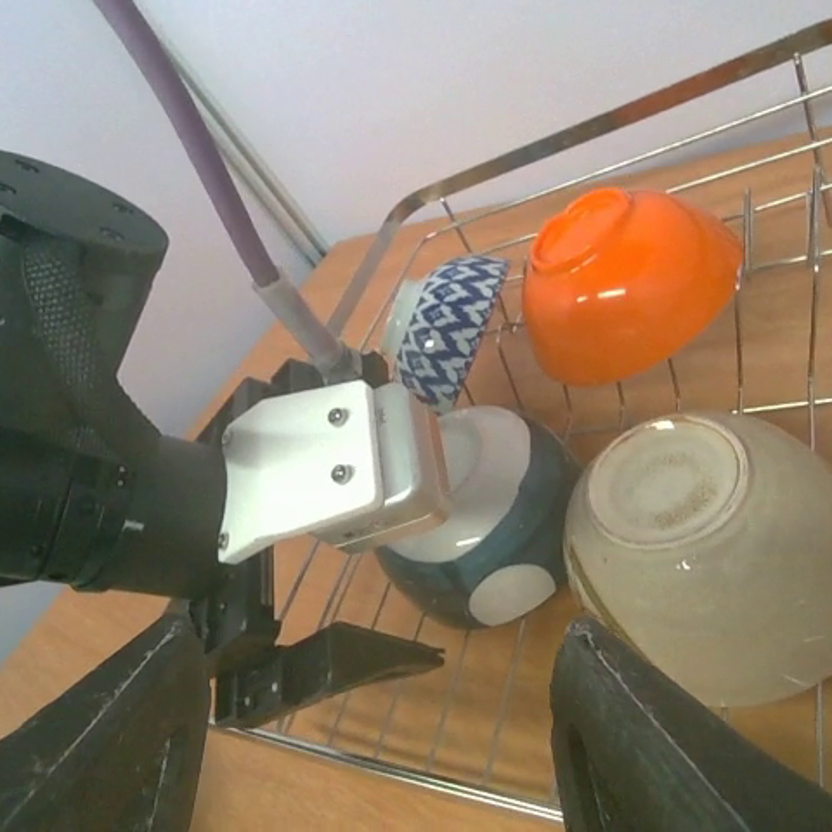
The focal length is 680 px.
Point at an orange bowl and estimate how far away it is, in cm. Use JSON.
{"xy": [633, 269], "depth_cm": 30.7}
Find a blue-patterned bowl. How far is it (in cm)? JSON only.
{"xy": [441, 312], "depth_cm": 38.3}
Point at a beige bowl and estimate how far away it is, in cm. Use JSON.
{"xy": [721, 546], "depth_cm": 21.8}
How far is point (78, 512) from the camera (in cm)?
20.7
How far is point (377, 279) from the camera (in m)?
0.73
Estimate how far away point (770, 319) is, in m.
0.39
